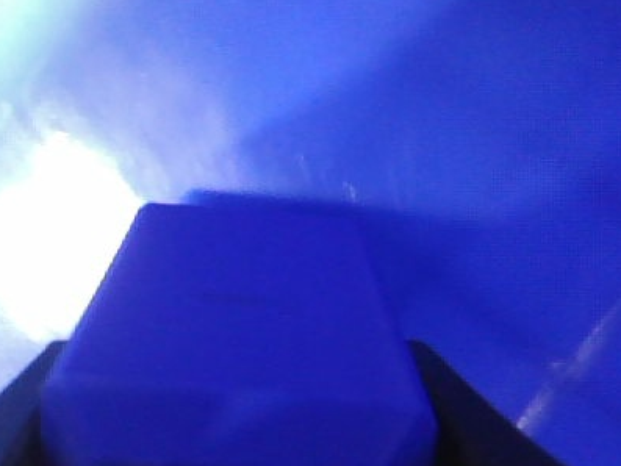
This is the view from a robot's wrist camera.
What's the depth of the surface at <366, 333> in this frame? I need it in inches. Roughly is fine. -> 4 inches
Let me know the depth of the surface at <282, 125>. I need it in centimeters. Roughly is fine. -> 17 centimeters
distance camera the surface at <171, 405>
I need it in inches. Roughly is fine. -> 4 inches
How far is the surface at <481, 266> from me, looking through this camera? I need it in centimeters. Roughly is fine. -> 18 centimeters
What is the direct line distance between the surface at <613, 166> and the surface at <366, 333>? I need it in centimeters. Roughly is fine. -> 9 centimeters
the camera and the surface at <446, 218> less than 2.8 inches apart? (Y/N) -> N
